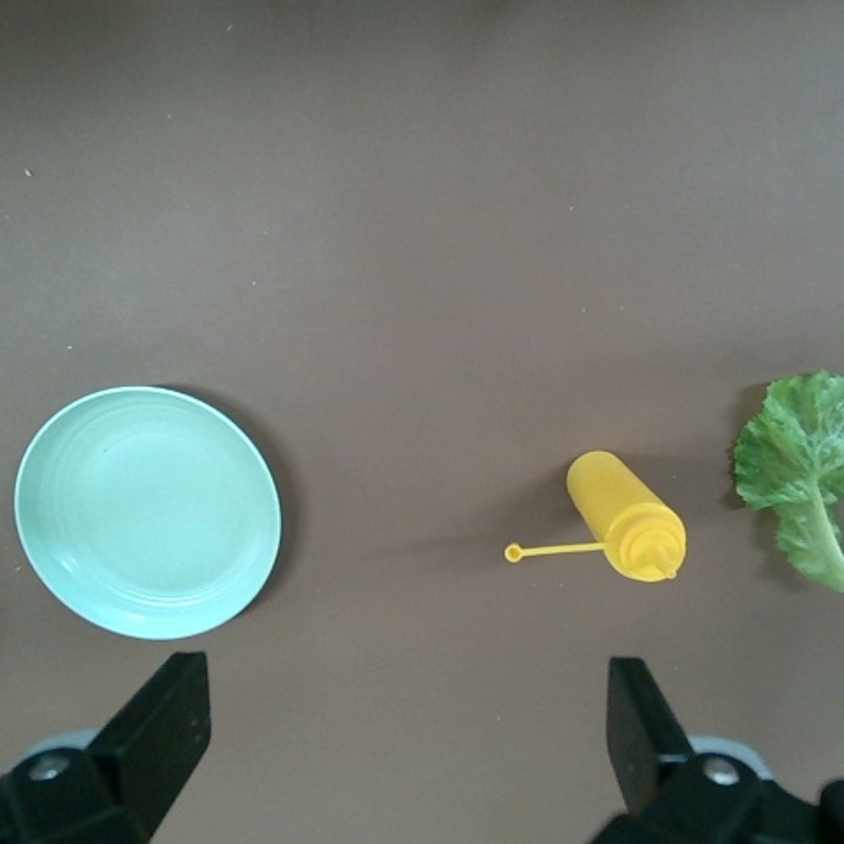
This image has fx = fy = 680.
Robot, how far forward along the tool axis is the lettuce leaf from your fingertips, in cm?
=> 34.3
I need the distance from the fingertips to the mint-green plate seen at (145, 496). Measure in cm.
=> 43.0
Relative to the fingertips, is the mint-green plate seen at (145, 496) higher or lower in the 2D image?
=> higher
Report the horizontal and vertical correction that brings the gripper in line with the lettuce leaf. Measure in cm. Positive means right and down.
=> 27.6, -0.1
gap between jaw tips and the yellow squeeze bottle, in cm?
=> 24.9
